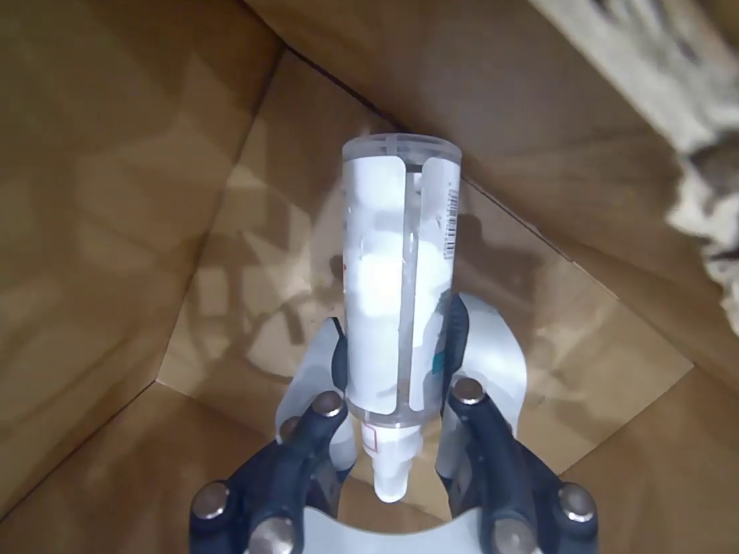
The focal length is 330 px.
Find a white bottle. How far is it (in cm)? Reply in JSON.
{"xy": [401, 181], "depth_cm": 9.0}
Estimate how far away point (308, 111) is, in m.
0.156
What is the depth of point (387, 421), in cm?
11.5
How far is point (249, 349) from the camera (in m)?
0.209
